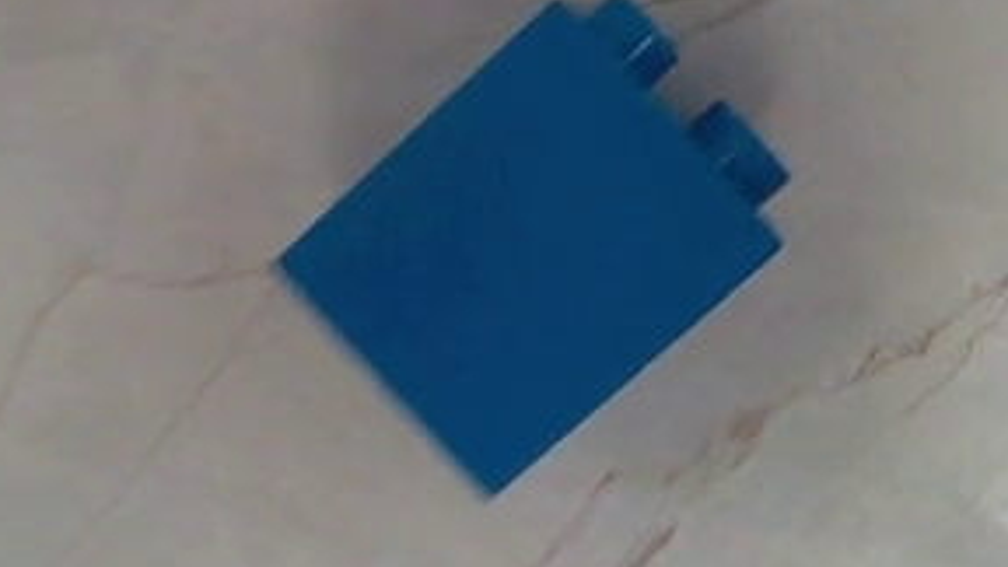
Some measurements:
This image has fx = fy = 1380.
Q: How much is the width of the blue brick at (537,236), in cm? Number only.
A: 3.8
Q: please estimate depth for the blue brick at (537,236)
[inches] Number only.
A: 5.2
